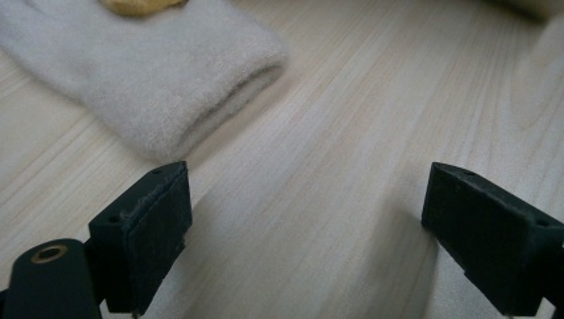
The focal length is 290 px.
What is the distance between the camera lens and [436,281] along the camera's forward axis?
94 millimetres

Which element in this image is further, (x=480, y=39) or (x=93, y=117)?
(x=480, y=39)

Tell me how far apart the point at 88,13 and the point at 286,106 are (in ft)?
0.353

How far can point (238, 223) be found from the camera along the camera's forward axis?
0.336 feet

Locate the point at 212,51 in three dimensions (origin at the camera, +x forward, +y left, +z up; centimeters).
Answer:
(11.7, 2.8, 4.4)

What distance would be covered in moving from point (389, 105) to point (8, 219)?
15.4 cm

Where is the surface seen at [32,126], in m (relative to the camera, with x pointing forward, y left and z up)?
(0.121, 0.105, 0.014)

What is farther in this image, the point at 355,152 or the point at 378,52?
the point at 378,52

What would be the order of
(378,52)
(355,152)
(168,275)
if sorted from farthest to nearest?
(378,52)
(355,152)
(168,275)

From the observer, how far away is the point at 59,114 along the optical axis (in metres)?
0.124

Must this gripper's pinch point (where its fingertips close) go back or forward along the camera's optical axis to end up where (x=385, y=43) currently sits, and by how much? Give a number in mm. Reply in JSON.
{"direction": "forward", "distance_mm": 31}

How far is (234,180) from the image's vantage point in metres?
0.110

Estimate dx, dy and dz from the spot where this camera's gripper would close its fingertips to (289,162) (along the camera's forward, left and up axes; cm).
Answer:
(0.0, 0.7, 0.6)

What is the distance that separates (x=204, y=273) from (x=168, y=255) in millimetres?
26

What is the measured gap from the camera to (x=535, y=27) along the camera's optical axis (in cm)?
15.1

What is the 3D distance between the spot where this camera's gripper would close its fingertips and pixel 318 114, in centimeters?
2.9

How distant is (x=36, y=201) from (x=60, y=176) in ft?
0.038

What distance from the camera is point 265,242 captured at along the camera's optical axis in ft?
0.326

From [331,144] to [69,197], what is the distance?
0.334 ft

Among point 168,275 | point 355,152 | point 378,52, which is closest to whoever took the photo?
point 168,275

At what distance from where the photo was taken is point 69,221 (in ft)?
0.335

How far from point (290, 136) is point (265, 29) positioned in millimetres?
48

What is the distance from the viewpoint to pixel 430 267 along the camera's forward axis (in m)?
0.096

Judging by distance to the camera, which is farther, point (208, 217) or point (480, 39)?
point (480, 39)

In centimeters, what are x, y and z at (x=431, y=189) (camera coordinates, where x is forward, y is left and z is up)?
(8.4, -4.4, -0.9)

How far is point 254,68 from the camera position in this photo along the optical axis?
0.114 m

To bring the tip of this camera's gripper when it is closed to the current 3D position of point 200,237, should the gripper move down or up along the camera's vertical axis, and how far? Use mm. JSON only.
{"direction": "down", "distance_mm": 20}
